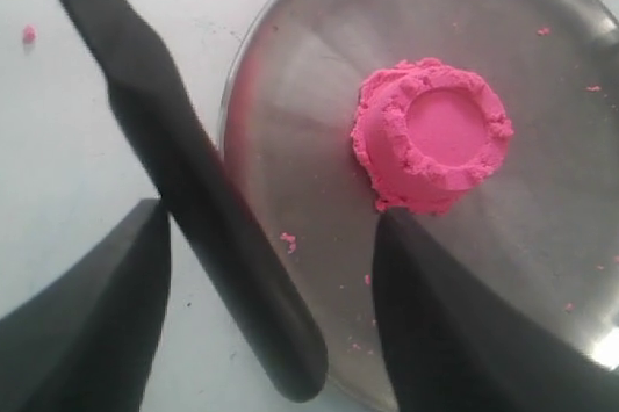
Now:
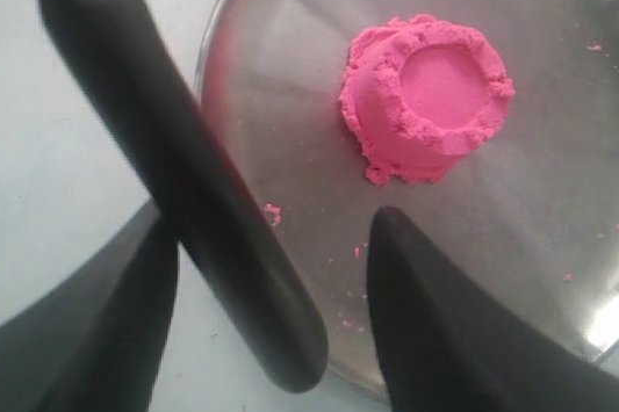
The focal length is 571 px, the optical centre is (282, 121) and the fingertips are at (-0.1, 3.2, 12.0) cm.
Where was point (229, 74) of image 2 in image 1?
[250, 111]
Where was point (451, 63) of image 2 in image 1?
[454, 104]
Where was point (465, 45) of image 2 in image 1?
[466, 89]
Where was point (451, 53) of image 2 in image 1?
[453, 96]
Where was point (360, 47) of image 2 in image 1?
[370, 87]
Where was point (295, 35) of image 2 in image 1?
[311, 76]
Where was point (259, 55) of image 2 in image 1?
[278, 94]
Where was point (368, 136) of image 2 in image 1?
[377, 171]
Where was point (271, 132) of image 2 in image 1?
[288, 166]
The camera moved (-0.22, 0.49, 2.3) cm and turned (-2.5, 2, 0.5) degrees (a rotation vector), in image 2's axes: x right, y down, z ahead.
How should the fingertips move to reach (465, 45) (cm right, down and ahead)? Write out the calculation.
Match in image 1: (466, 89)
Lens distortion: small
Corrected for the turn = (466, 89) rotated by (2.5, -2, -0.5) degrees = (444, 63)
Parallax in x = 444 − 465 = -21 px
Pixels from centre = 444 − 282 = 162 px
Depth = (focal length × move right − pixels from centre × move ahead) / parallax = (571 × (-0.22) − 162 × 2.3) / (-21) = (-125.62 − 372.6) / (-21) = -498.22 / (-21) = 23.7 cm
Right of the camera = (x − centre x) × depth / focal length = (465 − 282) × 23.7 / 571 = 7.6 cm
Down from the camera = (y − centre y) × depth / focal length = (45 − 121) × 23.7 / 571 = -3.2 cm
From the fingertips = (right, down, depth) − fingertips = (7.6, -3.2, 23.7) − (-0.1, 3.2, 12.0) = (7.7, -6.4, 11.7) cm
Between the fingers? no
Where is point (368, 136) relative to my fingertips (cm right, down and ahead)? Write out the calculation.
Match in image 1: (377, 171)
Lens distortion: small, but the shift is too small to rely on once the turn is undone
Estimated depth ≈ 24.8 cm
Right of the camera = (x − centre x) × depth / focal length = (368 − 282) × 24.8 / 571 = 3.7 cm
Down from the camera = (y − centre y) × depth / focal length = (136 − 121) × 24.8 / 571 = 0.7 cm
From the fingertips = (right, down, depth) − fingertips = (3.7, 0.7, 24.8) − (-0.1, 3.2, 12.0) = (3.8, -2.5, 12.8) cm
Between the fingers? no
